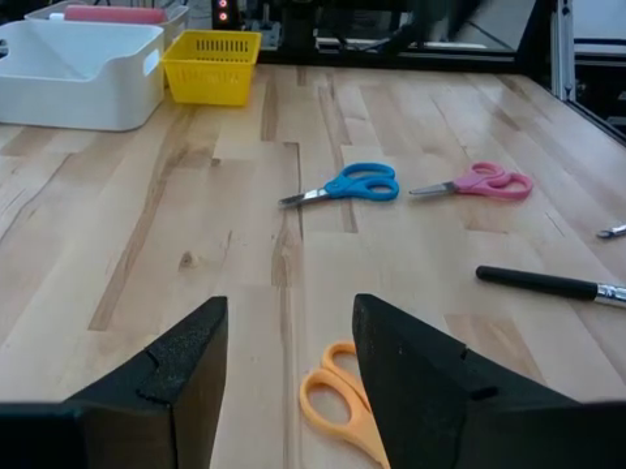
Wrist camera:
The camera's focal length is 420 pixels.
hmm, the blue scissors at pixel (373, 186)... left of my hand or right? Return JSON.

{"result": "right"}

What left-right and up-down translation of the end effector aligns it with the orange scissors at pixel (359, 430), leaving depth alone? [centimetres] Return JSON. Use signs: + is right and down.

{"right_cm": 3.9, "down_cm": 9.8}

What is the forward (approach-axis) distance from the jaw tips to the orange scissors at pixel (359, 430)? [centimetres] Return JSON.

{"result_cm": 5.9}

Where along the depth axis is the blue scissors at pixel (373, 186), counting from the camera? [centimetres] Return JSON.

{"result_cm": 38.7}

